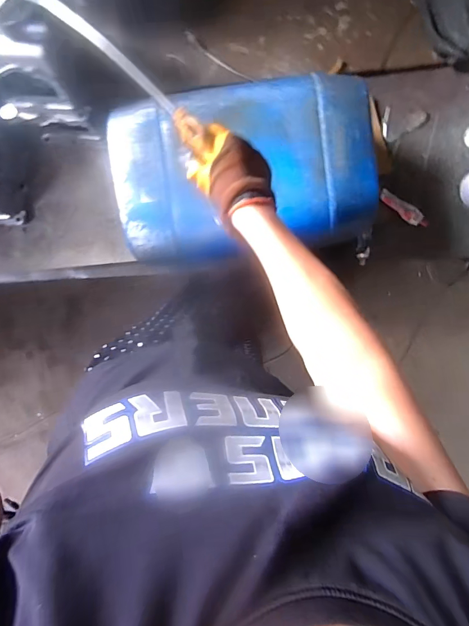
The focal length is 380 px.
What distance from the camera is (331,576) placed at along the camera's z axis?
16.9cm

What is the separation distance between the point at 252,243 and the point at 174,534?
0.301 metres

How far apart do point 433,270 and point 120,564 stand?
136.2cm

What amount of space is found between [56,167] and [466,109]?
3.064 feet

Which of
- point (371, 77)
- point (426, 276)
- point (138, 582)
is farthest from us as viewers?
point (426, 276)

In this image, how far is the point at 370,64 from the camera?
0.835 meters

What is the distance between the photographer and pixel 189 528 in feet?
0.598

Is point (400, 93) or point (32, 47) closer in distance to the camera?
point (32, 47)

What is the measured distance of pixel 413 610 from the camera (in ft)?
0.552

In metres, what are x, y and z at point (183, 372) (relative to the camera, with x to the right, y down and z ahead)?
(-0.054, 0.063, 0.402)

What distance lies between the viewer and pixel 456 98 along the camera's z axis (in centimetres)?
85.2

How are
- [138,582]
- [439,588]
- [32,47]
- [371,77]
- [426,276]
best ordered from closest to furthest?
[138,582] → [439,588] → [32,47] → [371,77] → [426,276]

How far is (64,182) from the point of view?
877 millimetres

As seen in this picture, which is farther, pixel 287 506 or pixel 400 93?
pixel 400 93

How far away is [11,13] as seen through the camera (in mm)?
551

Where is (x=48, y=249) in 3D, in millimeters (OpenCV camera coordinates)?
(-420, -143, 867)

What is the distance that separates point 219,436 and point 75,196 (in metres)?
0.804

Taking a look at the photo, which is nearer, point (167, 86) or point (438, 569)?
point (438, 569)

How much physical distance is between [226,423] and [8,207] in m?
0.808

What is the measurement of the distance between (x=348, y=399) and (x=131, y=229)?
475 millimetres

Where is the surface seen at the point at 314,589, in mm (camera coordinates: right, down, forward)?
(34, 117, 163)

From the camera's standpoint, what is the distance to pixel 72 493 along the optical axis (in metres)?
0.190

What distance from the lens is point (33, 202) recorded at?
877 mm
